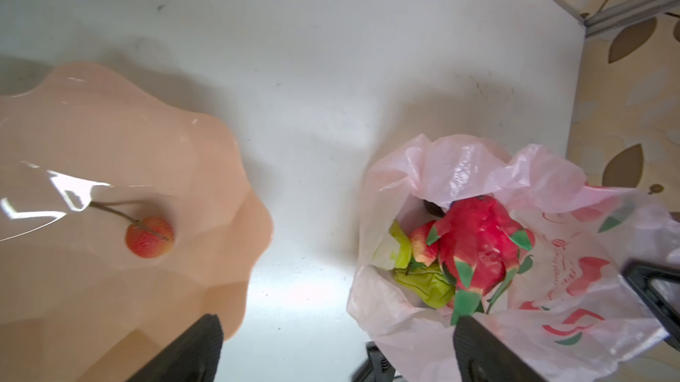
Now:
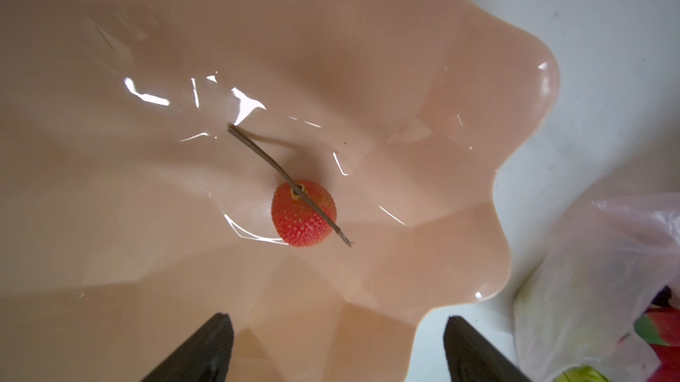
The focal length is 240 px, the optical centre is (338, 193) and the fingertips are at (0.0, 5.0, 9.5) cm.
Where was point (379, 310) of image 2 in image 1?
[226, 282]
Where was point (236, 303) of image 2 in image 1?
[123, 314]
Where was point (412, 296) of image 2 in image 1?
[240, 264]
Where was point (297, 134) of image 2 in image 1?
[137, 194]
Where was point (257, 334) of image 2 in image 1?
[144, 330]
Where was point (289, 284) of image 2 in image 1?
[160, 288]
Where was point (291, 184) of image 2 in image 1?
[134, 222]
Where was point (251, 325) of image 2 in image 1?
[139, 325]
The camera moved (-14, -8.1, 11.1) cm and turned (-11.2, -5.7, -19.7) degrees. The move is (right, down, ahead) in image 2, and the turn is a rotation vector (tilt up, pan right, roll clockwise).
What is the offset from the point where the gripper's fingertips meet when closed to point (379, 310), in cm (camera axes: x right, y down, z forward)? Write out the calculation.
In image 1: (226, 282)
Lens distortion: small
With the camera's turn undone = (226, 282) rotated by (11.2, 5.7, 19.7) degrees = (243, 195)
Shift in x = 243 − 379 = -136 px
Pixels from centre = 243 − 338 = -95 px
Depth = (focal length × move right − pixels from centre × move ahead) / shift = (240 × (-14) − (-95) × 11.1) / (-136) = (-3360 − (-1054.5)) / (-136) = -2305.5 / (-136) = 17.0 cm
Right of the camera ≈ 2.9 cm
Down from the camera ≈ 7.8 cm
Offset = (right, down, depth) − fingertips = (2.9, 7.8, 17.0) − (0.0, 5.0, 9.5) = (2.9, 2.8, 7.5) cm
If I closed now, would that point be between the fingertips? no
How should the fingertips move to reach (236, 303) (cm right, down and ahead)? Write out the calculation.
In image 1: (123, 314)
Lens distortion: small
With the camera's turn undone = (123, 314) rotated by (11.2, 5.7, 19.7) degrees = (154, 190)
Shift in y = 190 − 303 = -113 px
Pixels from centre = 190 − 193 = -3 px
Depth = (focal length × move down − pixels from centre × move ahead) / shift = (240 × (-8.1) − (-3) × 11.1) / (-113) = (-1944 − (-33.3)) / (-113) = -1910.7 / (-113) = 16.9 cm
Right of the camera ≈ -7.2 cm
Down from the camera ≈ 7.3 cm
Offset = (right, down, depth) − fingertips = (-7.2, 7.3, 16.9) − (0.0, 5.0, 9.5) = (-7.2, 2.3, 7.4) cm
If I closed now, would that point be between the fingertips? no
